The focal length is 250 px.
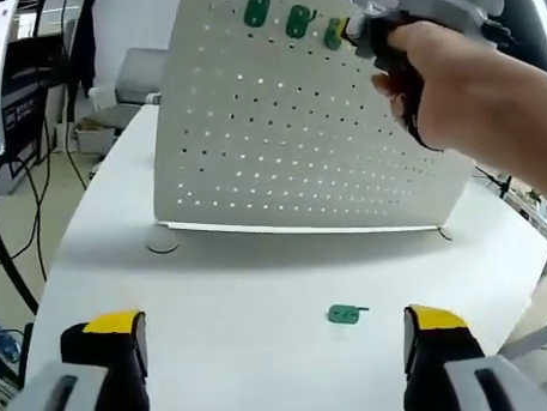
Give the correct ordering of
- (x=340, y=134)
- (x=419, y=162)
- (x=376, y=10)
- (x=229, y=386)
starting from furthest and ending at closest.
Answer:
(x=376, y=10) > (x=419, y=162) > (x=340, y=134) > (x=229, y=386)

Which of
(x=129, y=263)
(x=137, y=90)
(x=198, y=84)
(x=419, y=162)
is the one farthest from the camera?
(x=137, y=90)

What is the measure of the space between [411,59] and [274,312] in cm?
29.1

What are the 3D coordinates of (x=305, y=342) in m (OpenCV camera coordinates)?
(0.037, 0.159, 0.262)

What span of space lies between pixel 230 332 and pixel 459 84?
0.295 m

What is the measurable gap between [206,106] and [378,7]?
9.481ft

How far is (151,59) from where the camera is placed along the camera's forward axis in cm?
169.9

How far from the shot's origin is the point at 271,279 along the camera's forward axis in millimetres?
334

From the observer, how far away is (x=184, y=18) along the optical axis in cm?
21.0

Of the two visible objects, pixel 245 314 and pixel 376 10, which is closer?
pixel 245 314

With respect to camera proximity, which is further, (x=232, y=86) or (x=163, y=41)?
(x=163, y=41)

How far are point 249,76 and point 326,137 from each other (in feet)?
0.463

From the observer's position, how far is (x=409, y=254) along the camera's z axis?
0.462 meters

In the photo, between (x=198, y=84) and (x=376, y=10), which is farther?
(x=376, y=10)

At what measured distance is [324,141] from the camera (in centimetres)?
35.2

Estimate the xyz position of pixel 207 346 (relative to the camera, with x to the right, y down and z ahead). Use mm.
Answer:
(-68, 148, 228)

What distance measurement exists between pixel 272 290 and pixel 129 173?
0.368 metres

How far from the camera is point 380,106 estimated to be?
1.115 feet

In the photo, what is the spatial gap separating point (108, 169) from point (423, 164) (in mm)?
649

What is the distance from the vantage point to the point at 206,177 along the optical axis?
0.334 metres

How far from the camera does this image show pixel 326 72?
29.1cm

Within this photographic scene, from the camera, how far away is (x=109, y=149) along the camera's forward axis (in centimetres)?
191.5

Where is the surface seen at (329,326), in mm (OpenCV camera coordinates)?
(70, 153, 287)
